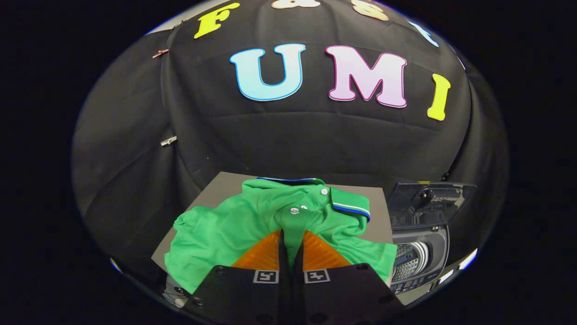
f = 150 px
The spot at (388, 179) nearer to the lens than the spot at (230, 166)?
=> Yes
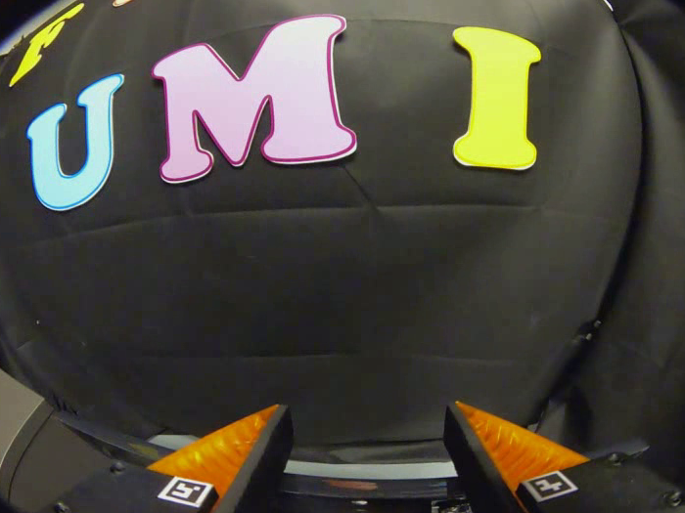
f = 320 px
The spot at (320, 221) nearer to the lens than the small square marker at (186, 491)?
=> No
